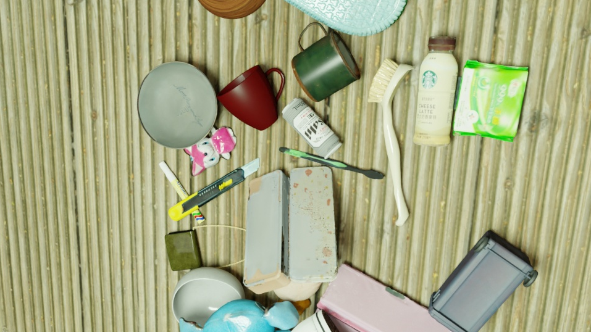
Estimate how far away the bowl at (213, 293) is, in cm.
104.5
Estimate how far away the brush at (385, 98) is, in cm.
90.8
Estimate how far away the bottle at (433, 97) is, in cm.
86.7
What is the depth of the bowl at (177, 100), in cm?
98.4
